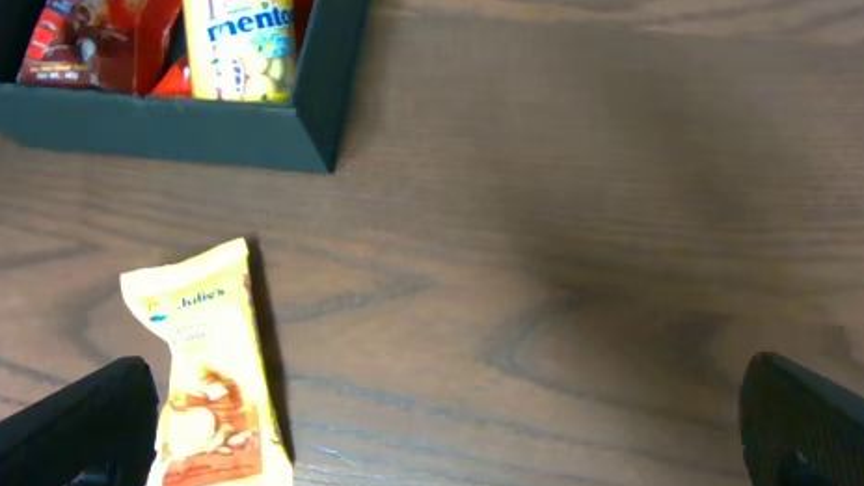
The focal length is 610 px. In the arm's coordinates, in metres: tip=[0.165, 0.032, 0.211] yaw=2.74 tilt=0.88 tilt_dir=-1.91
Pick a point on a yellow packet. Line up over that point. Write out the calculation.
Yellow packet: pixel (224, 464)
Going straight down, the gripper lands at: (470, 450)
Gap right in the picture ~ -0.116 m
Gap up in the picture ~ -0.008 m
Picture right, in the arm's axes = (cos(yaw), sin(yaw)) = (cos(2.74), sin(2.74)) = (-0.920, 0.391)
Picture up, in the arm's axes = (-sin(yaw), cos(yaw)) = (-0.391, -0.920)
Move = gap right * picture right + gap up * picture up = -0.116 * (-0.920, 0.391) + (-0.008) * (-0.391, -0.920) = (0.110, -0.038) m
Target = tip + move = (0.165, 0.032) + (0.110, -0.038) = (0.275, -0.006) m
Distance to move = sqrt(0.110**2 + (-0.038)**2) = 0.116 m
Already lined up (within 0.02 m)? 0.116 >= 0.02, so no
